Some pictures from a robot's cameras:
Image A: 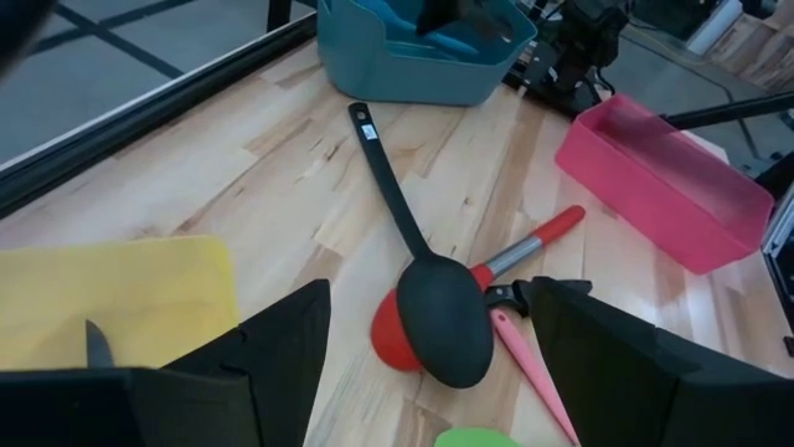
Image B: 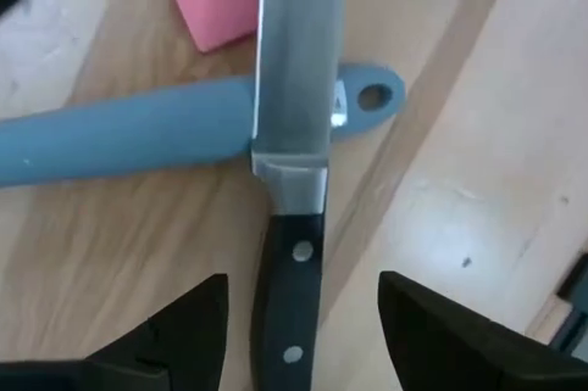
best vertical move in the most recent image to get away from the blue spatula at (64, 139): down
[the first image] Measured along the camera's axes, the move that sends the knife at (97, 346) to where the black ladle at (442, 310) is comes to 21.9 centimeters right, 1.3 centimeters up and 4.6 centimeters forward.
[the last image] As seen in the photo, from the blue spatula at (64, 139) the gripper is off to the right.
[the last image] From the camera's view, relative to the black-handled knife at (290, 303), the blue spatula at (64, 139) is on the left.
